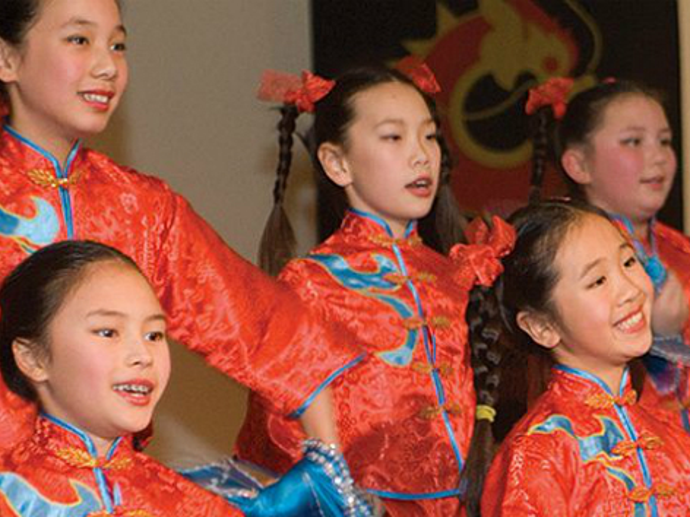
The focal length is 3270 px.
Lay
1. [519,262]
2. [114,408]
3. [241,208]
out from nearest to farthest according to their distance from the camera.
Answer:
[114,408] → [519,262] → [241,208]

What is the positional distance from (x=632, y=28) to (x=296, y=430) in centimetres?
348

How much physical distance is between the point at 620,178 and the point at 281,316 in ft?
5.94

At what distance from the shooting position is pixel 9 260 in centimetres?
546

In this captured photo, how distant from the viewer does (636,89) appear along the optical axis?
304 inches

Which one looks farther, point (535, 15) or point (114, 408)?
point (535, 15)

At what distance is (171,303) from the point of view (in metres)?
5.77

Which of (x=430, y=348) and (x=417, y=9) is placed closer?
(x=430, y=348)

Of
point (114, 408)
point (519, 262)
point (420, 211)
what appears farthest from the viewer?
point (420, 211)

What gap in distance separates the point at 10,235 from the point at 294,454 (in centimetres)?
101

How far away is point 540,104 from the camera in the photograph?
301 inches

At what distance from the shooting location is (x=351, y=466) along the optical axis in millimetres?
6399

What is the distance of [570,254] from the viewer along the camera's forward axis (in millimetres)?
5657

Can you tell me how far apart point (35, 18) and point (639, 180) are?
2.14m

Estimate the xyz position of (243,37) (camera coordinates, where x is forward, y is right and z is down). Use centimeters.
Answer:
(913, -28, -62)

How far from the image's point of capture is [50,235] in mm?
5563

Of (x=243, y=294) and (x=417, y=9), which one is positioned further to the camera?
(x=417, y=9)

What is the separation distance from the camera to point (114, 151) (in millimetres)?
8602

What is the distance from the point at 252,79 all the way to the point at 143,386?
4.38 m

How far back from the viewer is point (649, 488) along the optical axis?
5.40 metres

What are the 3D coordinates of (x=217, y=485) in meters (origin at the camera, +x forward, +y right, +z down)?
(5.07, -0.20, 0.35)

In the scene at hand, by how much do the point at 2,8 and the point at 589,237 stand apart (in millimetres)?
1112

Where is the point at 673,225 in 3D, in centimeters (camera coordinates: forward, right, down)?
(955, 96, -10)
